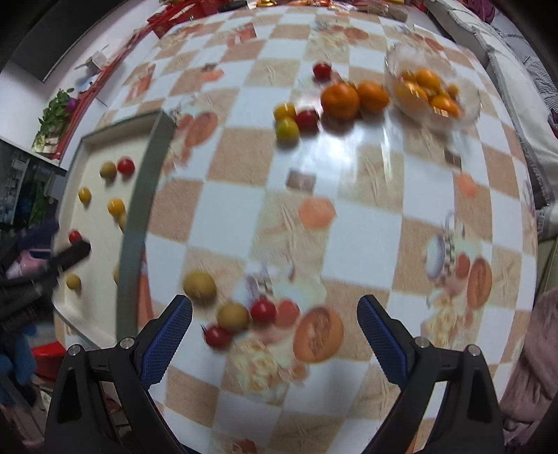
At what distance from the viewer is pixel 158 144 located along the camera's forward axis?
199 mm

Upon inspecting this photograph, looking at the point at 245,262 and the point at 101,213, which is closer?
the point at 245,262

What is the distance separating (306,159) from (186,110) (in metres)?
0.17

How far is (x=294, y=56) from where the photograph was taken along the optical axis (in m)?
0.21

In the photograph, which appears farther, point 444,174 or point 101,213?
point 101,213

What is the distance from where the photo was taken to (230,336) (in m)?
0.16

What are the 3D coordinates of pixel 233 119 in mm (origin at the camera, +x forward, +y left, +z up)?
(209, 45, 132)

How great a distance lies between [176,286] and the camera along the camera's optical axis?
19.1 cm

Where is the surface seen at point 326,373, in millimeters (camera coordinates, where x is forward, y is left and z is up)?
(156, -46, -116)

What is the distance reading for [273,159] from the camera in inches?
7.60

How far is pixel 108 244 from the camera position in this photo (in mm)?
211

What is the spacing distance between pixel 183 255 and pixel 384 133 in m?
0.23

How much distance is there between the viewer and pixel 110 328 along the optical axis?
0.649ft

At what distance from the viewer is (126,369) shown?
0.05 m

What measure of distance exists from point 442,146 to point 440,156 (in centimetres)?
1.6

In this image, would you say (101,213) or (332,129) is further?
(101,213)

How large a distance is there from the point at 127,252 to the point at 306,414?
0.23 metres

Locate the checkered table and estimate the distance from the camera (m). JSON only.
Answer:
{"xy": [349, 227], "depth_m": 0.172}
